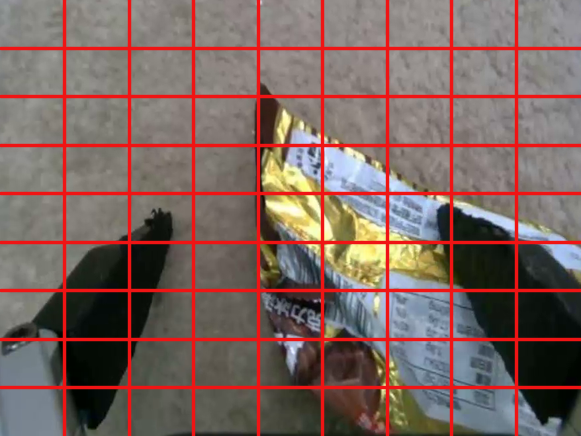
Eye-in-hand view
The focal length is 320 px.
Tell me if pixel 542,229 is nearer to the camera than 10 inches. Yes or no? yes
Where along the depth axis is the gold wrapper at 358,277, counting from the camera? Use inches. approx. 4.4 inches
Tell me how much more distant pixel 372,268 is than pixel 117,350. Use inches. approx. 1.2 inches
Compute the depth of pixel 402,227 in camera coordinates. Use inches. approx. 4.8 inches
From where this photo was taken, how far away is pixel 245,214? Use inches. approx. 4.8 inches
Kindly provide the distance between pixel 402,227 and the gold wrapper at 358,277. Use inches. approx. 0.9 inches
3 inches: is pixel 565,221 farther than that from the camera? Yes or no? yes
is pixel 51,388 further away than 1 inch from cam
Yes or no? yes
